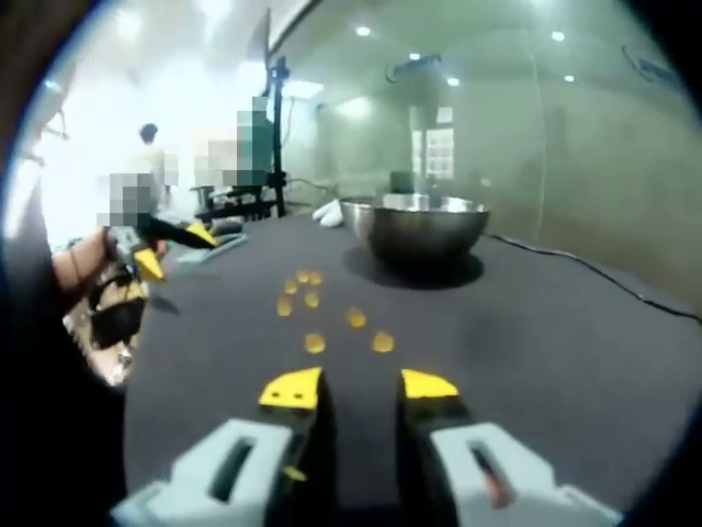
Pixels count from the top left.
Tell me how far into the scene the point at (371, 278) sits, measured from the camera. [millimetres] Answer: 284
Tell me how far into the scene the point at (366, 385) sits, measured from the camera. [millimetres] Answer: 131
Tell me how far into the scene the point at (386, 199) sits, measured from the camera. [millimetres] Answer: 369
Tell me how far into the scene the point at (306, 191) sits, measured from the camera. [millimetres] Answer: 1360
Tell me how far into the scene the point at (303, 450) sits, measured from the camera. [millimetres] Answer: 49
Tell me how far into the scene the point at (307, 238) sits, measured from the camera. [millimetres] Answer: 464
